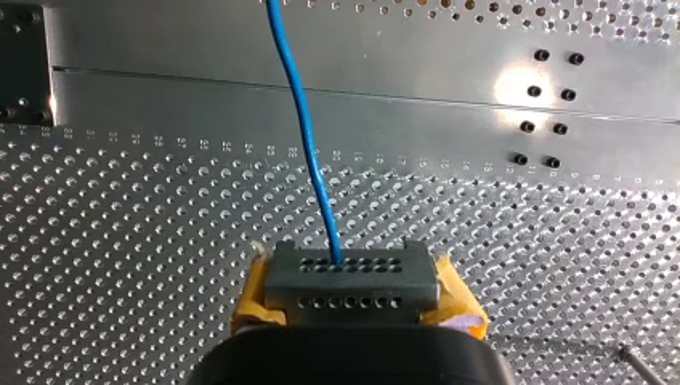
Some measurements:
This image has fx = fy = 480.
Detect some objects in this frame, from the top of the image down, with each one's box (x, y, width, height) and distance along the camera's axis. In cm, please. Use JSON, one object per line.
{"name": "black metal plate", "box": [0, 3, 53, 124], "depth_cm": 41.1}
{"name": "black screw", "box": [19, 11, 23, 15], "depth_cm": 39.8}
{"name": "black screw", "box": [35, 111, 16, 11], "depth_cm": 42.0}

